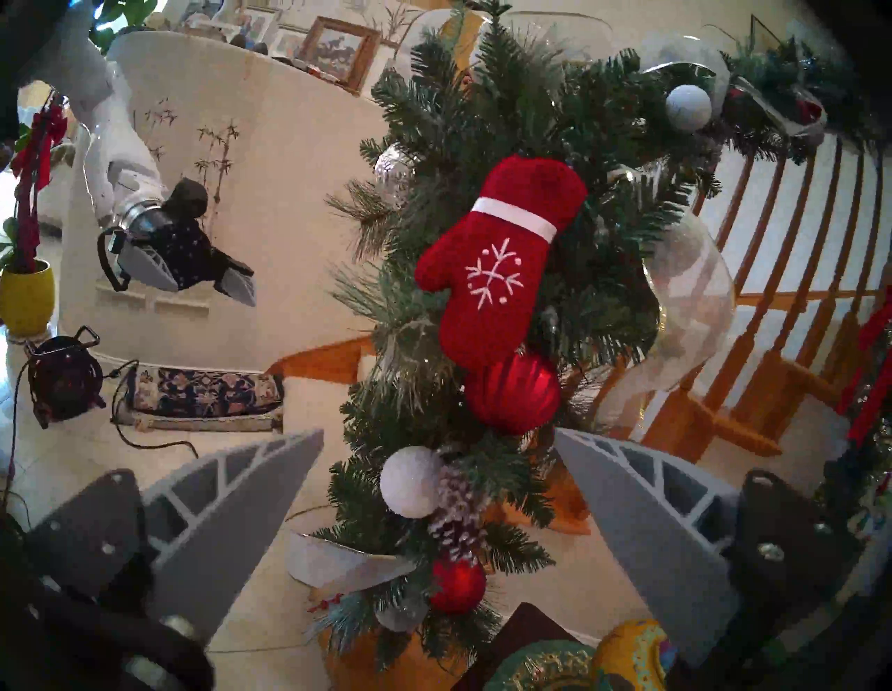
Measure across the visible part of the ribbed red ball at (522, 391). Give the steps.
Physical span ≈ 7.0 cm
Endpoints: (473, 412), (558, 377)
Span in the image = √((558 − 473)² + (412 − 377)²) = 92 px
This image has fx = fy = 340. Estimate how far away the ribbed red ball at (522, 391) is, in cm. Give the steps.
Depth = focal length × physical span ÷ span in the image = 340 × 7.0 ÷ 92 = 25.9 cm
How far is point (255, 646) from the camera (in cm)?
70.7
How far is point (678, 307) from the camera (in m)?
0.21
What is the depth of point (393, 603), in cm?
36.8
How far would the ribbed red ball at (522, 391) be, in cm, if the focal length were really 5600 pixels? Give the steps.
Depth = focal length × physical span ÷ span in the image = 5600 × 7.0 ÷ 92 = 426.1 cm
